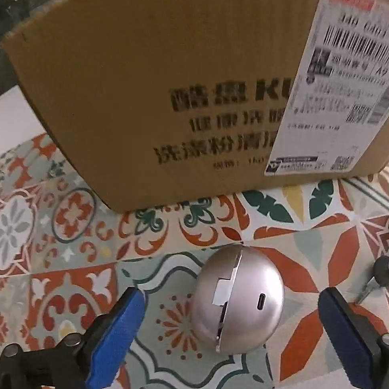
**Question:** Across, is the silver dome-shaped gadget seen at column 238, row 300 bigger than 0.1 metres?
**Answer:** no

**Question:** What depth does the camera see the cardboard box seen at column 194, row 73 at?
**Answer:** 0.087 metres

**Question:** How far does the camera sit from the silver dome-shaped gadget seen at column 238, row 300?
**Answer:** 0.123 metres

